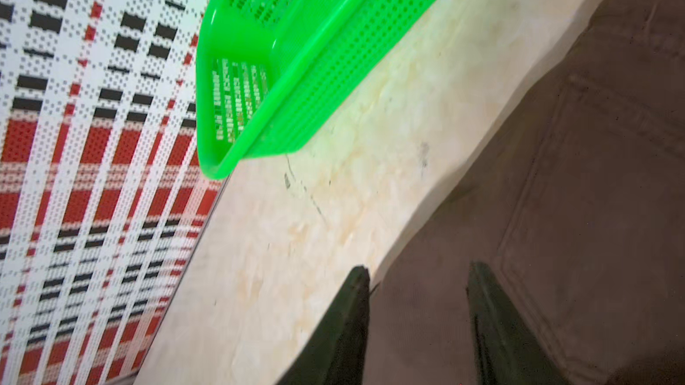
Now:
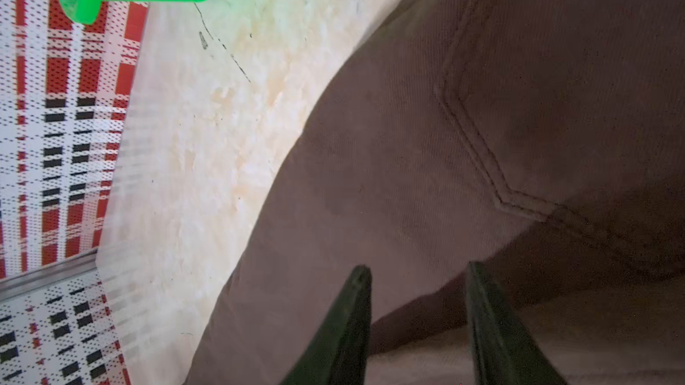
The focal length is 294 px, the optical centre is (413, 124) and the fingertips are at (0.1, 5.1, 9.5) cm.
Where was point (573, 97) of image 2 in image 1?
[605, 277]
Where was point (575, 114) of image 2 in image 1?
[610, 292]
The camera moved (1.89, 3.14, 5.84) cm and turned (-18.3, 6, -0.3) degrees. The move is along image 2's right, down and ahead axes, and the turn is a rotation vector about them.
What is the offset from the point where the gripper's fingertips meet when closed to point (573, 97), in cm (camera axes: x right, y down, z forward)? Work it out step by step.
Same point in image 1: (605, 277)
Lens distortion: small, but non-square pixels can throw off triangulation
Estimated depth: about 11.6 cm
Right of the camera = (x - centre x) * depth / focal length = (573 - 413) * 11.6 / 294 = 6.3 cm
Down from the camera = (y - centre y) * depth / focal length = (97 - 124) * 11.6 / 294 = -1.1 cm
Offset = (right, down, depth) - fingertips = (6.3, -1.1, 11.6) - (0.1, 5.1, 9.5) = (6.2, -6.2, 2.1) cm
Between the fingers? no
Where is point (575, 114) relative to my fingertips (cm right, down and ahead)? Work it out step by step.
Same point in image 1: (610, 292)
Lens distortion: small, but non-square pixels can throw off triangulation
Estimated depth: about 11.7 cm
Right of the camera = (x - centre x) * depth / focal length = (575 - 413) * 11.7 / 294 = 6.4 cm
Down from the camera = (y - centre y) * depth / focal length = (114 - 124) * 11.7 / 294 = -0.4 cm
Offset = (right, down, depth) - fingertips = (6.4, -0.4, 11.7) - (0.1, 5.1, 9.5) = (6.3, -5.5, 2.2) cm
Between the fingers? no
